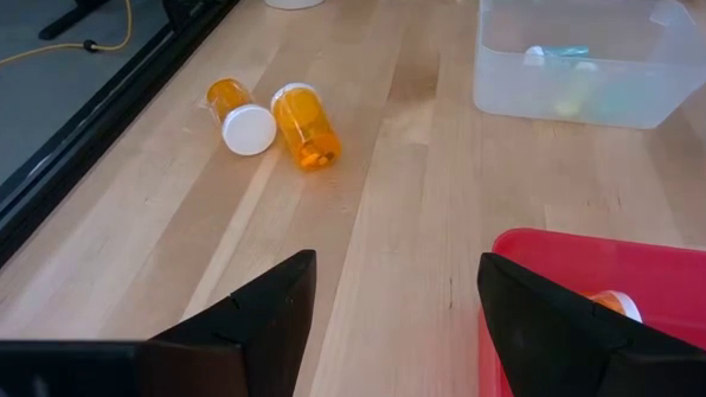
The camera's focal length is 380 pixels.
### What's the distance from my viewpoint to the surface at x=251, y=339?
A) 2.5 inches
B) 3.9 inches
A

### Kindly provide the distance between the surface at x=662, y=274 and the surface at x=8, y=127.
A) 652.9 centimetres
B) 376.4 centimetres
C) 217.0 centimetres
C

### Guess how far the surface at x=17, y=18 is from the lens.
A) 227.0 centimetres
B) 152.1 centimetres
A

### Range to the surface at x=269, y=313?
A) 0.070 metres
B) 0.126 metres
A

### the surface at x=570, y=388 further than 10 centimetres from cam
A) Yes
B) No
B

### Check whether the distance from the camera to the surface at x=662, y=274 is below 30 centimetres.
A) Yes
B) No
A

